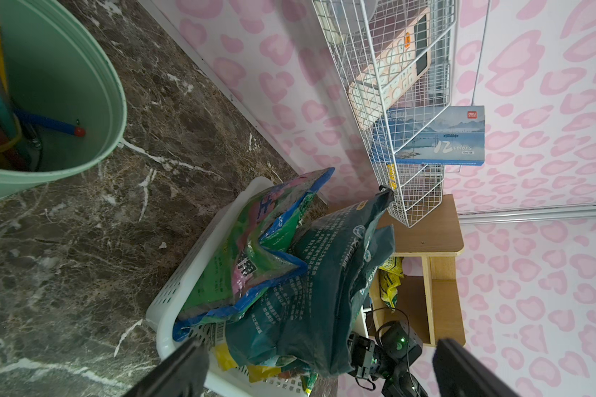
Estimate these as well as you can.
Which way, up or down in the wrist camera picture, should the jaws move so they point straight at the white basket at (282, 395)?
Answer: down
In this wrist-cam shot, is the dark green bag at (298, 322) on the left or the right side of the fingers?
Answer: left
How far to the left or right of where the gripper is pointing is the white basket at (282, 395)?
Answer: left by 6.8 centimetres
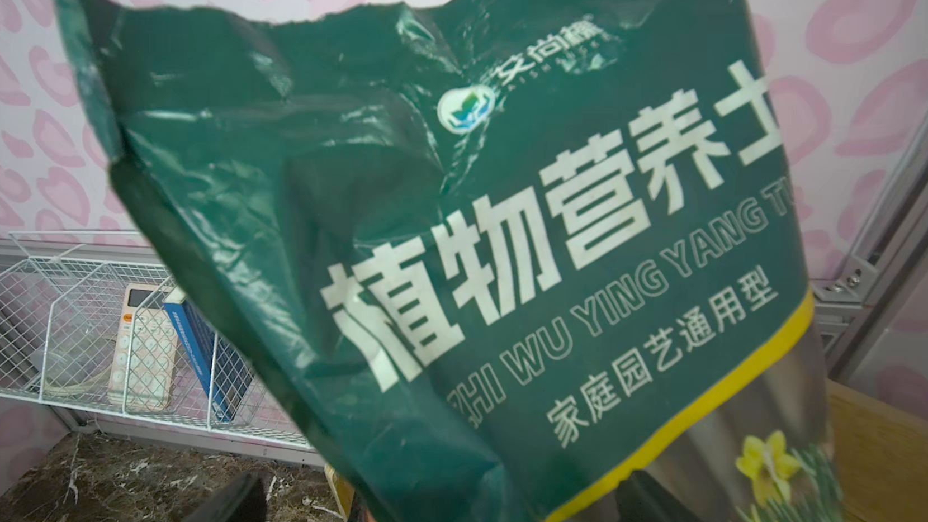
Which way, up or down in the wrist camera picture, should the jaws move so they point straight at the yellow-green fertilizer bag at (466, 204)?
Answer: up
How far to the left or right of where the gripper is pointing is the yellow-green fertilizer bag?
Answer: right by 0.8 centimetres
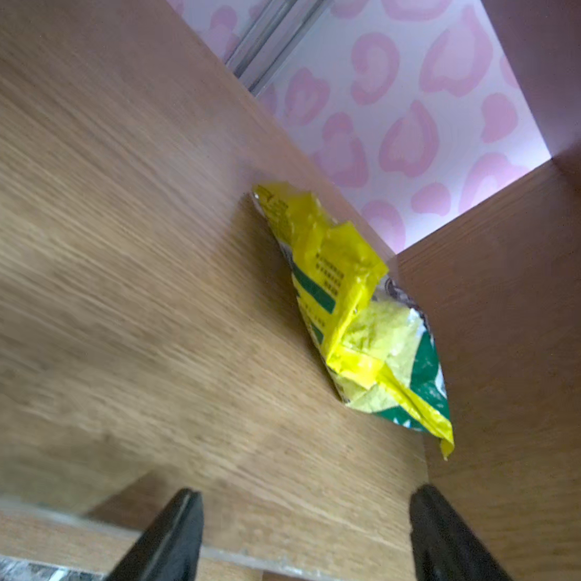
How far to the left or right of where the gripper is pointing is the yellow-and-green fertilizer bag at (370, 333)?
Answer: right by 3.0 centimetres
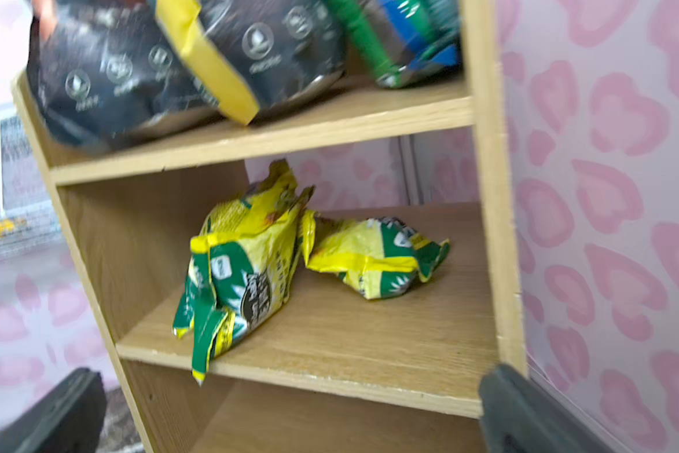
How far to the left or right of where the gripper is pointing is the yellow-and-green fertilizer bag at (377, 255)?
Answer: right by 6.8 centimetres
